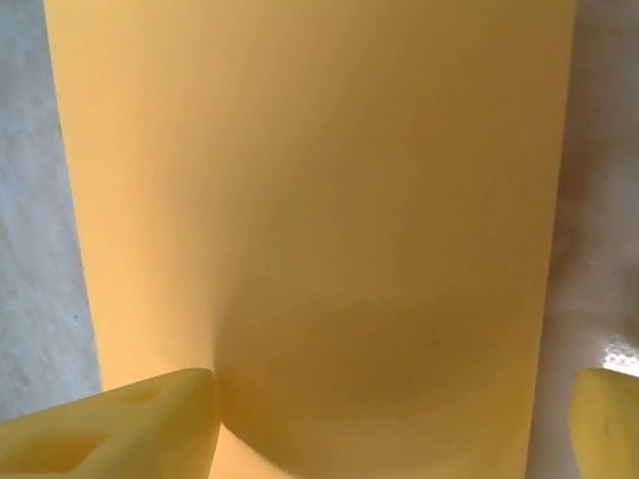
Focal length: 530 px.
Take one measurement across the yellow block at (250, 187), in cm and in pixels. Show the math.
Actual size ≈ 8.1 cm
Edges: (73, 187), (554, 187)
Size in the image = 554 - 73 = 481 px
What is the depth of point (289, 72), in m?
0.08
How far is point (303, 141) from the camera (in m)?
0.08
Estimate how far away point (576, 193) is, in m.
0.10
